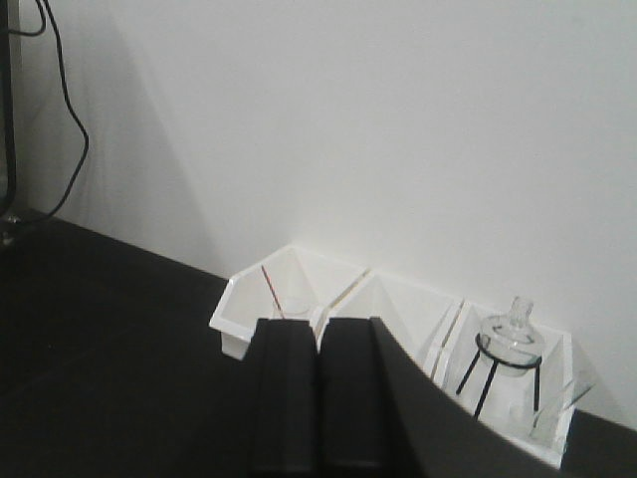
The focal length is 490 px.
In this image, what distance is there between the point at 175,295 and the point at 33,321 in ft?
0.753

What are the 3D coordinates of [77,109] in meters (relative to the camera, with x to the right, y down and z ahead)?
(-0.508, -0.246, 1.045)

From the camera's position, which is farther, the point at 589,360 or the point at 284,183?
the point at 284,183

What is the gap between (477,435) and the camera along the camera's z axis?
0.074m

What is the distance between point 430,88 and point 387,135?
0.096 metres

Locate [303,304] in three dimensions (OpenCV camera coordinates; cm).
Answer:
(-2.5, 13.6, 84.0)

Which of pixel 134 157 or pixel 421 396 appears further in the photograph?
pixel 134 157

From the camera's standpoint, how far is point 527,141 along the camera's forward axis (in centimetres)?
70.1

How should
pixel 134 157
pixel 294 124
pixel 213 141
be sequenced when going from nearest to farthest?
pixel 294 124, pixel 213 141, pixel 134 157

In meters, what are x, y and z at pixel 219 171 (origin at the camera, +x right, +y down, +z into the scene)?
(-0.187, -0.101, 0.935)

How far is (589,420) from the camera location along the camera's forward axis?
741 millimetres

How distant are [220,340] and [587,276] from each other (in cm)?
56.0

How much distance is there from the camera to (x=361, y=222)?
32.96 inches

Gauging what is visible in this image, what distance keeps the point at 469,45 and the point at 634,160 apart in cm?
27.0

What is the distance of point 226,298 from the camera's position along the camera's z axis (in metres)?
0.731

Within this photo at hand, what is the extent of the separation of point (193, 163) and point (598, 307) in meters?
0.730

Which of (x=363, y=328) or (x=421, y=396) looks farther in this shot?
(x=363, y=328)

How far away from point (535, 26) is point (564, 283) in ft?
1.196

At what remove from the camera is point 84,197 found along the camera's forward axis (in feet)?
3.623

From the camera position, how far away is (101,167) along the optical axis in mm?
1060

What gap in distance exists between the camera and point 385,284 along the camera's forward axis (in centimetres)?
83.8

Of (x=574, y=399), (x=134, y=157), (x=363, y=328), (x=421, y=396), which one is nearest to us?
(x=421, y=396)

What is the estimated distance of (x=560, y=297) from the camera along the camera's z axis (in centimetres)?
73.2
